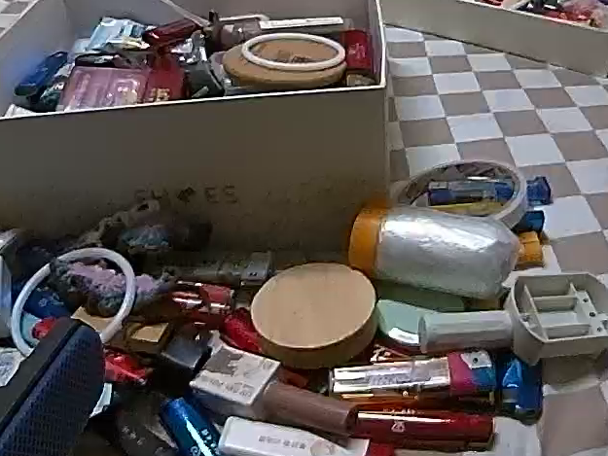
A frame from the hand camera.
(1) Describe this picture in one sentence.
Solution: A jumble of small items, including tubes, rings and round tan discs, lies on a checkered surface in front of an open box that is full of similar things.
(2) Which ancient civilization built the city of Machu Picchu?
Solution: The Inca built Machu Picchu in the 15th century, in what is now Peru.
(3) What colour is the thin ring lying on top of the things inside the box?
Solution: White
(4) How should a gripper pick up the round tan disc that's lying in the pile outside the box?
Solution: Grip it gently by opposite sides of its rim and lift it straight up so the items around it aren't disturbed.
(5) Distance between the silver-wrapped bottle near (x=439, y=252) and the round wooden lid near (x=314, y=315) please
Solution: 7.2 cm
